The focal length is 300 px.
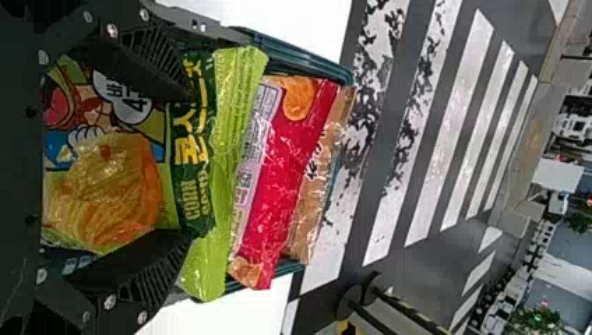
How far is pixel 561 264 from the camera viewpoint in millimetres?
11709

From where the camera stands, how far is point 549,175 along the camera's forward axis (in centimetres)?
670.7

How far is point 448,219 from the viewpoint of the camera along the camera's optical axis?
379.2cm

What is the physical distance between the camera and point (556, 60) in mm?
4719

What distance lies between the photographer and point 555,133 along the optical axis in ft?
22.789

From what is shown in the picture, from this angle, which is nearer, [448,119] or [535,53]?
[448,119]

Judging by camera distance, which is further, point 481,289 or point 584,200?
point 584,200

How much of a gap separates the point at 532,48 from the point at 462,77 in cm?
224.1

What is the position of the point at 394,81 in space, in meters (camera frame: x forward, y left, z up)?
(1.994, -0.648, 0.558)

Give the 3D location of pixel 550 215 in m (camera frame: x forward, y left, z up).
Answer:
(11.045, -9.378, -1.831)

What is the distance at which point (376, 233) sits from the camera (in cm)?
250.1

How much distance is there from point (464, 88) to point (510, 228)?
3918mm

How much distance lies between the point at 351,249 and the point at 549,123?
6051 millimetres

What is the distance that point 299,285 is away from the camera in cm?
196.5

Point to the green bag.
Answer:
(105, 189)

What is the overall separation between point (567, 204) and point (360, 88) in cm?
1273.1

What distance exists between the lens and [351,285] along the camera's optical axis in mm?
2476

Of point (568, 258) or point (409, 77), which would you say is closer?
point (409, 77)

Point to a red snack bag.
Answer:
(286, 168)
